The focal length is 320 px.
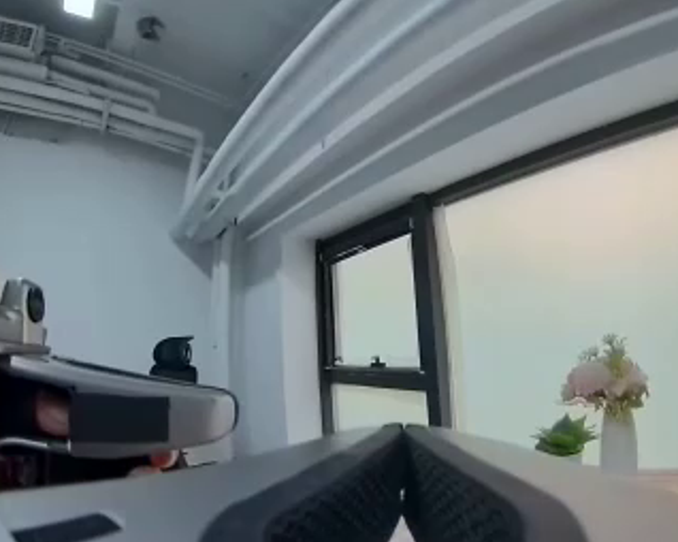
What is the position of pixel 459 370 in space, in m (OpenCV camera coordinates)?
(0.542, 0.463, 1.366)

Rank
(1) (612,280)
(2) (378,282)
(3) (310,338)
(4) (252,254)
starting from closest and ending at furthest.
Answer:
(1) (612,280) < (2) (378,282) < (3) (310,338) < (4) (252,254)

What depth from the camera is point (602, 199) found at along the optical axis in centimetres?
90.4

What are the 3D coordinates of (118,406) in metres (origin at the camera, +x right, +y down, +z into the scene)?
(-0.086, 0.051, 0.111)

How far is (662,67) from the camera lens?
0.528m

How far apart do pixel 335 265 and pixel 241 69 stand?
186.3cm

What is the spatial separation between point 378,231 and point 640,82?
1400 mm

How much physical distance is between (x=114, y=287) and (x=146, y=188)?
0.825m

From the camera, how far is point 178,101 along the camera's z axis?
100.24 inches

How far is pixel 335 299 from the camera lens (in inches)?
84.37

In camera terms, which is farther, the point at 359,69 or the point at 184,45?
the point at 184,45

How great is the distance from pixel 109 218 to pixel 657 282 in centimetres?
327.5

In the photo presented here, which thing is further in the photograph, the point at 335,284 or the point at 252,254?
the point at 252,254

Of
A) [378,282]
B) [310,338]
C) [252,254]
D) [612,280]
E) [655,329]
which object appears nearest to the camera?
[655,329]

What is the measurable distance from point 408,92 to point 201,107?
2.258m

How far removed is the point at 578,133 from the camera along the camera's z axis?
0.926 metres

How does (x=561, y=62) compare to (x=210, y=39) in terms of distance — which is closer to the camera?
(x=561, y=62)

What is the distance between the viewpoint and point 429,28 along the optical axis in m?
0.808

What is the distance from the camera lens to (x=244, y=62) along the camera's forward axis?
7.832 ft

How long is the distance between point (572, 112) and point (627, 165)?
30.2cm

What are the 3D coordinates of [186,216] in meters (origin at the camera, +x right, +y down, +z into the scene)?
(-1.121, -0.389, 2.303)

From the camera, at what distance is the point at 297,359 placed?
2.021 metres

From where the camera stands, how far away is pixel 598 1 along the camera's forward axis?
0.589 m
